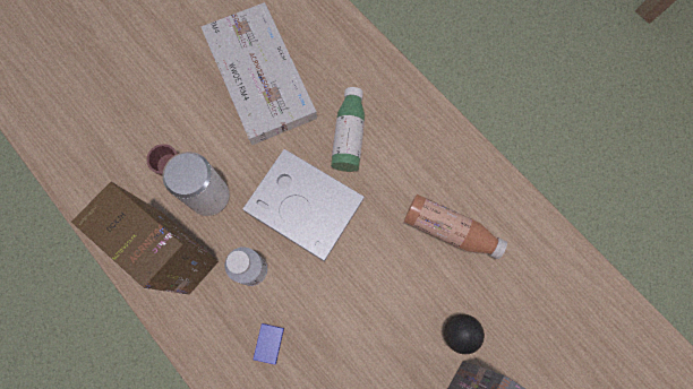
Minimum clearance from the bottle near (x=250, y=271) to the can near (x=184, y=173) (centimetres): 8.0 centimeters
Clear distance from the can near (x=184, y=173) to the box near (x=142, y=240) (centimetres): 3.4 centimeters
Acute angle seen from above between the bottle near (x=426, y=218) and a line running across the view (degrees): 25°
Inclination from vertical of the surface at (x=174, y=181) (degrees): 90°
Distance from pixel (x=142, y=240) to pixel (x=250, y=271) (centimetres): 14.9 centimeters
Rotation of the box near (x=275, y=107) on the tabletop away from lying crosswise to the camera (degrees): 66°
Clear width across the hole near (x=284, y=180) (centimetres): 2.4 centimeters
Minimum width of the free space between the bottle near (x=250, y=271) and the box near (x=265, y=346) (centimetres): 5.8 centimeters
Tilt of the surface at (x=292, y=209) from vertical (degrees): 90°
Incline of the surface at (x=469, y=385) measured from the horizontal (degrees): 90°
